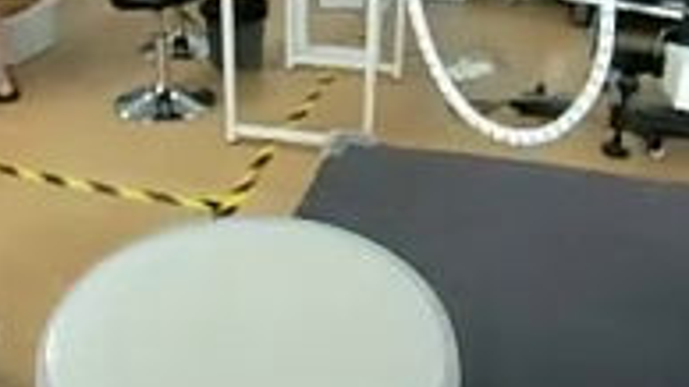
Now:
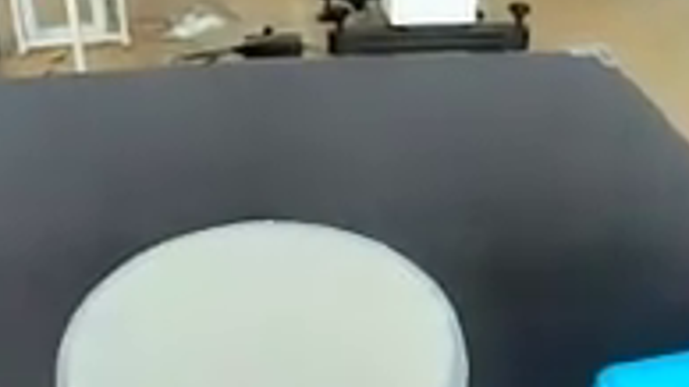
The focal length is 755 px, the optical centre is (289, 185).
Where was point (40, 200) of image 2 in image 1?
[641, 347]
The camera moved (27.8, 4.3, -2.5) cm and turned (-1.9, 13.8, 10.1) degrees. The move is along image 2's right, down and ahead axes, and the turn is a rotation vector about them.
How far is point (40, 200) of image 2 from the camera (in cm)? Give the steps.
Same point in image 1: (641, 347)
Lens distortion: too large to triangulate
Depth by eye ≈ 46.7 cm
